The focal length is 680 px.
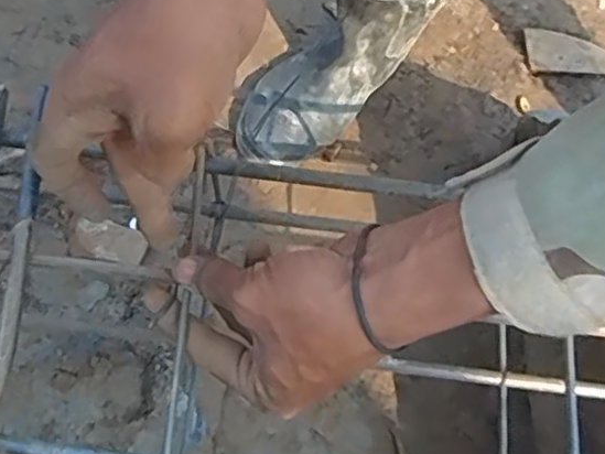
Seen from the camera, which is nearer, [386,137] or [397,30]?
[397,30]

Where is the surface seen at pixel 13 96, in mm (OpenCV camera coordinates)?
(-339, -154, 758)

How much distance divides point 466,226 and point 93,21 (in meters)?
0.674

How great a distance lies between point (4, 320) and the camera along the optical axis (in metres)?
0.352

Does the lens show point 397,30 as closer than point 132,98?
No

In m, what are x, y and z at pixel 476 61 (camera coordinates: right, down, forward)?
(0.211, -0.206, 0.865)

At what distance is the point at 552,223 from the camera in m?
0.263

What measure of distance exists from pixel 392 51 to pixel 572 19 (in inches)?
12.13

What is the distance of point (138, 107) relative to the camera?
0.267 meters

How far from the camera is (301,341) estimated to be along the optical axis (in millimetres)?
313

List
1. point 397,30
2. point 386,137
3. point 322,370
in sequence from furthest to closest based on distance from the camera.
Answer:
point 386,137 → point 397,30 → point 322,370

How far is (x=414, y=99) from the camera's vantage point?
2.738 feet

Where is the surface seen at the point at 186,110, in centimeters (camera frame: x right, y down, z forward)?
(-4.6, -4.7, 26.7)

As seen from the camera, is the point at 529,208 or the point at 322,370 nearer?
the point at 529,208

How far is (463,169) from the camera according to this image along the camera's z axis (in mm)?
784

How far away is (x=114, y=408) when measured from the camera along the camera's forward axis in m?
0.633

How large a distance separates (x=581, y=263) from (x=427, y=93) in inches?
23.78

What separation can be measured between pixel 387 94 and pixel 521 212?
58.7cm

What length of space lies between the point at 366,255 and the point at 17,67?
621mm

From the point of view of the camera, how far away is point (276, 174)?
0.424m

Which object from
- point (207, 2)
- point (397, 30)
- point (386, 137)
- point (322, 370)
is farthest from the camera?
point (386, 137)

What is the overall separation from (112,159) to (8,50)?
54.1 centimetres

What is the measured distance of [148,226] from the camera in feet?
1.188
